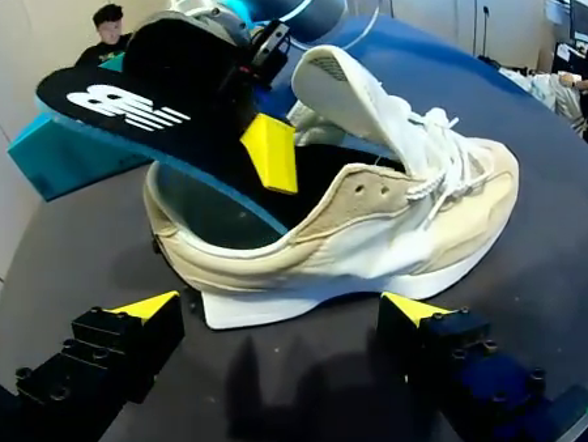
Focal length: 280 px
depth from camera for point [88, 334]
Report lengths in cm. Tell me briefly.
The z-distance from the camera to point [88, 334] is 6 centimeters.

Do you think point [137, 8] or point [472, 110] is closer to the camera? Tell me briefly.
Depth-wise, of point [137, 8] and point [472, 110], the nearer is point [472, 110].

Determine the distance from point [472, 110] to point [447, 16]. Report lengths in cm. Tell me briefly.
The distance of point [472, 110] from point [447, 16] is about 211 centimeters.

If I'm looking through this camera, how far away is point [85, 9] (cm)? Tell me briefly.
In camera coordinates, point [85, 9] has a depth of 132 centimeters.

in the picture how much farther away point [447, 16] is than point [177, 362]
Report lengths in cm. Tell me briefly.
Depth-wise, point [447, 16] exceeds point [177, 362] by 131 centimeters.

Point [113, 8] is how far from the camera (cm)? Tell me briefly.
The z-distance from the camera to point [113, 8] is 109 centimeters.

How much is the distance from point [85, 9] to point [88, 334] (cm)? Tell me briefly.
In the real scene, point [85, 9] and point [88, 334] are separated by 281 centimeters, point to point.

